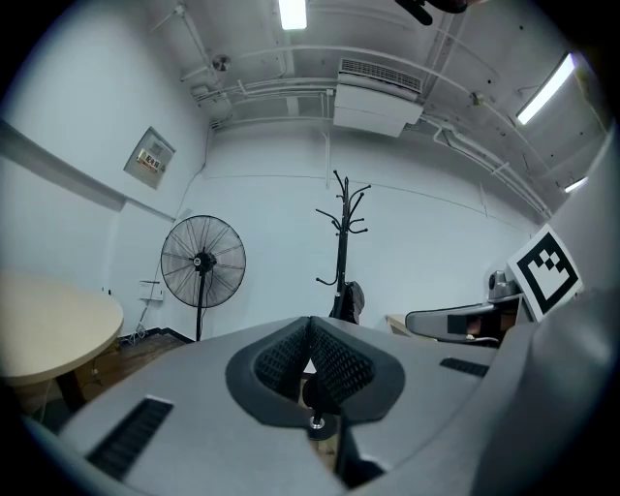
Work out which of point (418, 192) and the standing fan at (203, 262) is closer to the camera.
The standing fan at (203, 262)

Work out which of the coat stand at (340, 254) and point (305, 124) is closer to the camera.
The coat stand at (340, 254)

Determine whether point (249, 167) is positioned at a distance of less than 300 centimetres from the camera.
Yes

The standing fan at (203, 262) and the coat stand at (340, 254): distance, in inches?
45.5 inches

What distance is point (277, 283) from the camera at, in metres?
1.447 metres

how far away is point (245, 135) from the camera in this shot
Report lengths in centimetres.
189.9 centimetres

